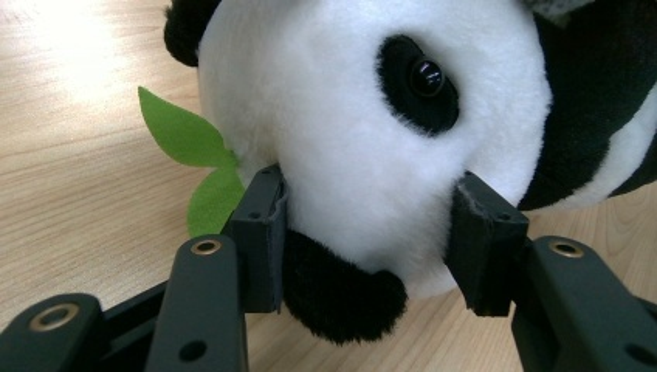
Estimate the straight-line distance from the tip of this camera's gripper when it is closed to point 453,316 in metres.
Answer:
0.080

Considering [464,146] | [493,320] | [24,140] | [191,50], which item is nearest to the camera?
[464,146]

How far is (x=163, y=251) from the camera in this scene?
12.7 centimetres

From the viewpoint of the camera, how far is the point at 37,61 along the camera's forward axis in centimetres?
15.9

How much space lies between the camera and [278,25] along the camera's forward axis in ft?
0.253

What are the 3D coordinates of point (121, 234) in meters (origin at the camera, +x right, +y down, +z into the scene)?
(-0.078, 0.018, 0.126)

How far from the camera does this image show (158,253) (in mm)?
126

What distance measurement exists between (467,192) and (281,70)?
0.050m

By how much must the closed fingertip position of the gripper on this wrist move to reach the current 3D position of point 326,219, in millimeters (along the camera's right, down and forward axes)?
(-10, 0, -35)

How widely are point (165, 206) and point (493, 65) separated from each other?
127 mm

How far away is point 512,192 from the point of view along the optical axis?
0.297 feet

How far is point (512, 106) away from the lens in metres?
0.087

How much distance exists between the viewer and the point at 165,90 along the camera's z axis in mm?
175

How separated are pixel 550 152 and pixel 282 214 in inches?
2.91

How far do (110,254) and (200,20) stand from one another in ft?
0.287

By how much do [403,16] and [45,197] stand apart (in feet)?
0.456

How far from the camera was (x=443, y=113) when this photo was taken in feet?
0.258

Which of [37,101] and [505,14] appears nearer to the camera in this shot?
[505,14]

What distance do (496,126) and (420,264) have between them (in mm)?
38

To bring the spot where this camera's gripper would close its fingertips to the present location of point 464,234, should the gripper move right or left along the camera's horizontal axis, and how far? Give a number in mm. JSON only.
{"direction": "right", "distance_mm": 20}

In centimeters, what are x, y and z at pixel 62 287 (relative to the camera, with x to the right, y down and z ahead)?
(-8.8, 3.3, 11.0)

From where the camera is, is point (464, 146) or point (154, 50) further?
point (154, 50)

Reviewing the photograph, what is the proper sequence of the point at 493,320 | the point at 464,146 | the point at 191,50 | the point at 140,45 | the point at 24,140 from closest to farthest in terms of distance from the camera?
the point at 464,146 → the point at 191,50 → the point at 24,140 → the point at 493,320 → the point at 140,45

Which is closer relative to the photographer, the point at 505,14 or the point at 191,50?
the point at 505,14

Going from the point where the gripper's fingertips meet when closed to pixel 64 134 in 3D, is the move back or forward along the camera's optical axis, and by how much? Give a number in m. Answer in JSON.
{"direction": "forward", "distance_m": 0.028}

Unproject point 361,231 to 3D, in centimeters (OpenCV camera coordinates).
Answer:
(0.8, 1.0, 7.7)

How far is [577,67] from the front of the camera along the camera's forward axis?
0.089 m
